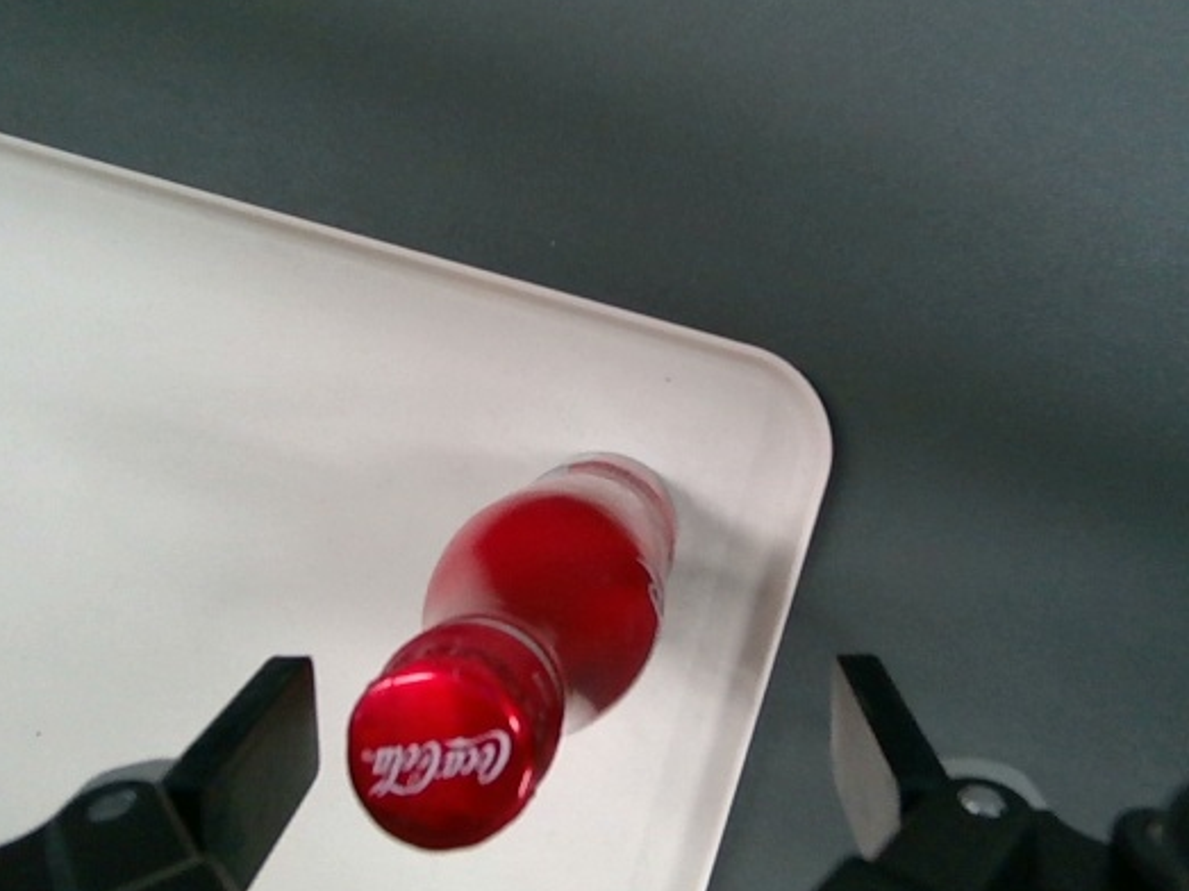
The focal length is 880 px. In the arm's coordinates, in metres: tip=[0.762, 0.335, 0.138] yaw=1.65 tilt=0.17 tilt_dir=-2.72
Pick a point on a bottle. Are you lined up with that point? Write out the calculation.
Bottle: pixel (546, 592)
Going straight down, the gripper lands at: (565, 672)
Error right in the image ≈ -0.005 m
Error up in the image ≈ 0.011 m
Image right, in the arm's axes = (cos(yaw), sin(yaw)) = (cos(1.65), sin(1.65)) = (-0.079, 0.997)
Image up, in the arm's axes = (-sin(yaw), cos(yaw)) = (-0.997, -0.079)
Move = error right × image right + error up × image up = -0.005 × (-0.079, 0.997) + 0.011 × (-0.997, -0.079) = (-0.011, -0.006) m
Goal = tip + move = (0.762, 0.335) + (-0.011, -0.006) = (0.751, 0.329) m
Length of the move = √((-0.011)² + (-0.006)²) = 0.013 m
Lined up (within 0.02 m)? 0.013 < 0.02, so yes
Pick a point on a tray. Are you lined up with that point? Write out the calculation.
Tray: pixel (192, 426)
Going straight down, the gripper lands at: (565, 672)
Error right in the image ≈ -0.154 m
Error up in the image ≈ 0.041 m
Image right, in the arm's axes = (cos(yaw), sin(yaw)) = (cos(1.65), sin(1.65)) = (-0.079, 0.997)
Image up, in the arm's axes = (-sin(yaw), cos(yaw)) = (-0.997, -0.079)
Move = error right × image right + error up × image up = -0.154 × (-0.079, 0.997) + 0.041 × (-0.997, -0.079) = (-0.029, -0.157) m
Goal = tip + move = (0.762, 0.335) + (-0.029, -0.157) = (0.733, 0.178) m
Length of the move = √((-0.029)² + (-0.157)²) = 0.160 m
Lined up (within 0.02 m)? 0.160 ≥ 0.02, so no
